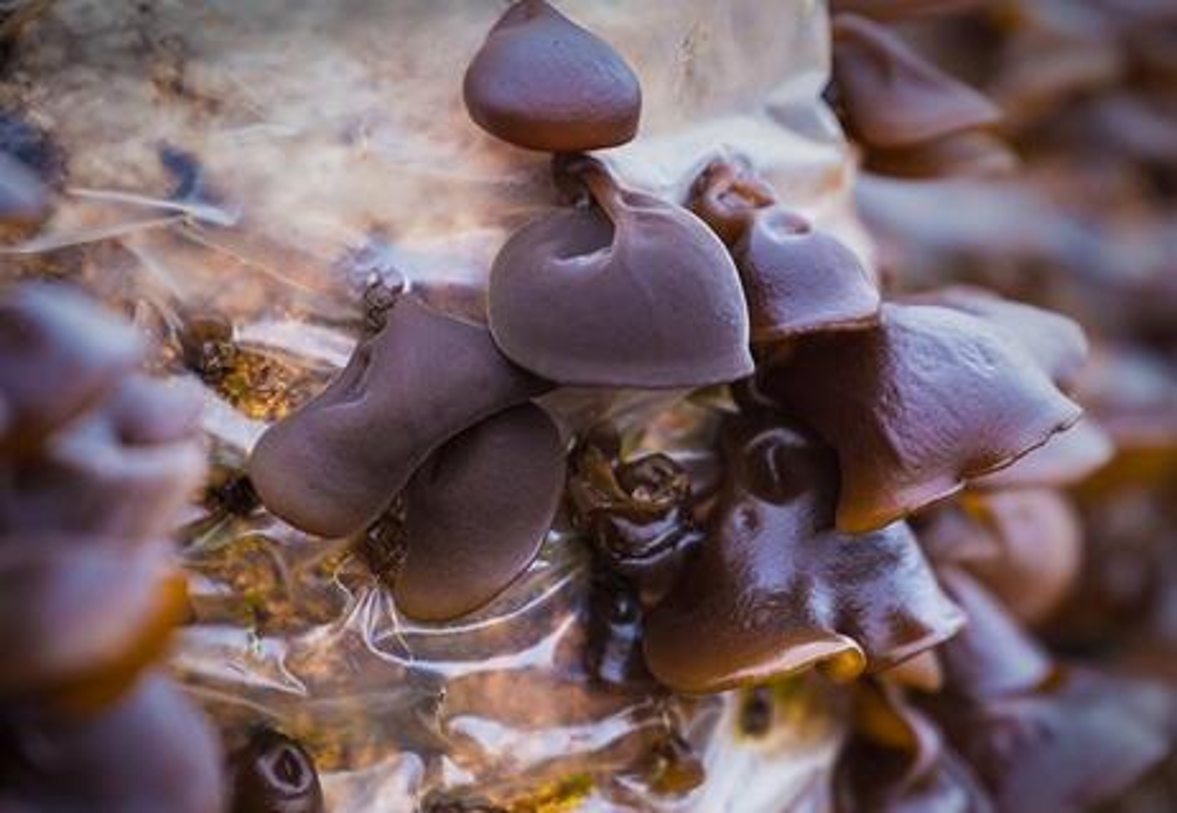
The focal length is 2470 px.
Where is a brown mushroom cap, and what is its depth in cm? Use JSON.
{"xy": [918, 406], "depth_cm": 39.7}
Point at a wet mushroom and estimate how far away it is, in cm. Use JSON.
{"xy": [791, 579], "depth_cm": 40.3}
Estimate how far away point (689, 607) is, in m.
0.408
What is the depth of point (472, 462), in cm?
37.8
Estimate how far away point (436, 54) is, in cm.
40.3
